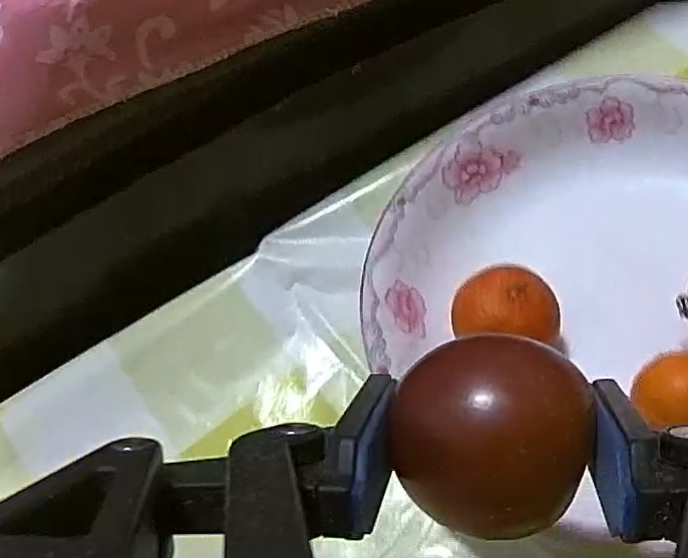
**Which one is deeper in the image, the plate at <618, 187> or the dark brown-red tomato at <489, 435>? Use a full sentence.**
Given the dark brown-red tomato at <489, 435> and the plate at <618, 187>, the farther one from the lens is the plate.

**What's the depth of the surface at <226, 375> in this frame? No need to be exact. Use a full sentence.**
From the viewpoint of this photo, the surface at <226, 375> is 27 centimeters away.

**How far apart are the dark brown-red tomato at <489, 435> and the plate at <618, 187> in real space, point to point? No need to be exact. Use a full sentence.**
Between the dark brown-red tomato at <489, 435> and the plate at <618, 187>, the distance is 18 centimeters.

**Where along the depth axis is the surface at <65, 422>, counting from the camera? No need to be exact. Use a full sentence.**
From the lens, the surface at <65, 422> is about 27 centimeters away.

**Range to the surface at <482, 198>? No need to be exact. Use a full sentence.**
The distance between the lens and the surface at <482, 198> is 27 centimeters.

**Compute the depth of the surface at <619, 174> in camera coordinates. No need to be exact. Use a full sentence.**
From the look of it, the surface at <619, 174> is 27 centimeters from the camera.

